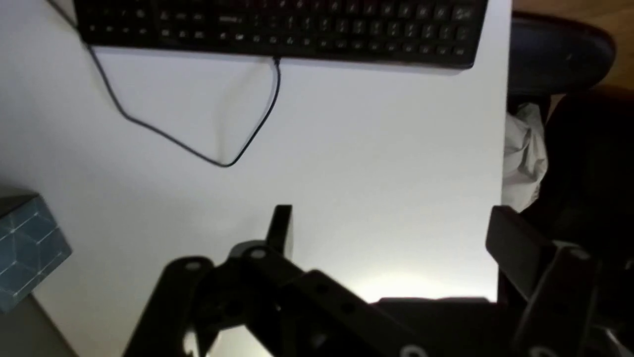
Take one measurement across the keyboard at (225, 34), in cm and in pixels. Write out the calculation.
True span ≈ 45.0 cm
Endpoints: (80, 34), (480, 34)
Span in pixels = 480 - 80 = 400 px
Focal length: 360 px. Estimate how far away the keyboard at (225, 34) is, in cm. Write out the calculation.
Depth = focal length × true span / span in pixels = 360 × 45.0 / 400 = 40.5 cm
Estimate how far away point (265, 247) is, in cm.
11.8
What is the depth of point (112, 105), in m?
0.473
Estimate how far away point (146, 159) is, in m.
0.508
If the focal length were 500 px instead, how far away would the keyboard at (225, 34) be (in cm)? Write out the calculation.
Depth = focal length × true span / span in pixels = 500 × 45.0 / 400 = 56.2 cm
